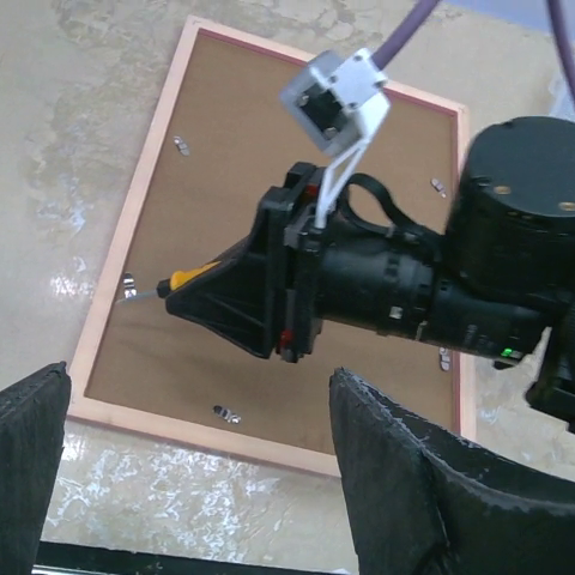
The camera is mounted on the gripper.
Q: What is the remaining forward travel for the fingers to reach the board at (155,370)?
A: That'd be 0.142 metres.
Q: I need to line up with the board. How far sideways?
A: Probably 0.049 metres left.
